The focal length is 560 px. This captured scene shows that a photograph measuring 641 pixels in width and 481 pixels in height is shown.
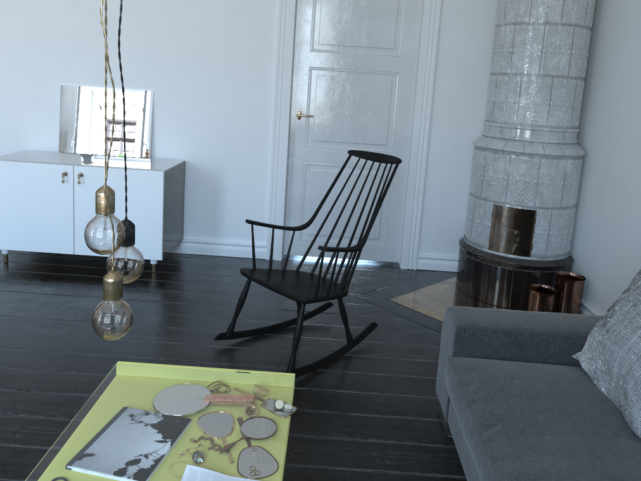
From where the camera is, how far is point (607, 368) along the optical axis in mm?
1901

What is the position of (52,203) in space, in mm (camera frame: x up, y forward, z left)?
(252, 3738, 1799)

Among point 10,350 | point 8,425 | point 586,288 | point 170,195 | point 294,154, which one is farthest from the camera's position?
point 170,195

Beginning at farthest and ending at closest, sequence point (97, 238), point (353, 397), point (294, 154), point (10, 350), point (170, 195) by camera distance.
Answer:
1. point (170, 195)
2. point (294, 154)
3. point (10, 350)
4. point (353, 397)
5. point (97, 238)

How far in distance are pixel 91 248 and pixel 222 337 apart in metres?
1.96

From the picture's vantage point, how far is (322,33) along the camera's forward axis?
3.98 m

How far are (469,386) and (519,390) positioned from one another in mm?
165

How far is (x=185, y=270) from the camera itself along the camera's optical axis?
4.02 meters

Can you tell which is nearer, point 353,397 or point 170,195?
point 353,397

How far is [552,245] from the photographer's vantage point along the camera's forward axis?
362 cm

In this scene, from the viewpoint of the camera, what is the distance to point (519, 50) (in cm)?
339

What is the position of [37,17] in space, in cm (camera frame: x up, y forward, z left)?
(163, 394, 209)

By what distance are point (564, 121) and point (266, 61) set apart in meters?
2.09

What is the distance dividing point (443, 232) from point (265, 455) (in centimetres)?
749

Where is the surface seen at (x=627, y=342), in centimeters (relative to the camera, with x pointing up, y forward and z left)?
(-32, 184, -99)

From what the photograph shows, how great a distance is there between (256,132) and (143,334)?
1758mm

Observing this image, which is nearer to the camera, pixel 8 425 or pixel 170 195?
pixel 8 425

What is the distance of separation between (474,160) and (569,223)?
74 centimetres

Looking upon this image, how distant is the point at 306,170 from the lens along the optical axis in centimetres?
427

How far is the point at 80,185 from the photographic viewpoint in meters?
3.70

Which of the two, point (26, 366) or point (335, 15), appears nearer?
point (26, 366)

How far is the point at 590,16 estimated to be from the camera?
334 cm

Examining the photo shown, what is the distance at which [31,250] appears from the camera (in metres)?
3.83
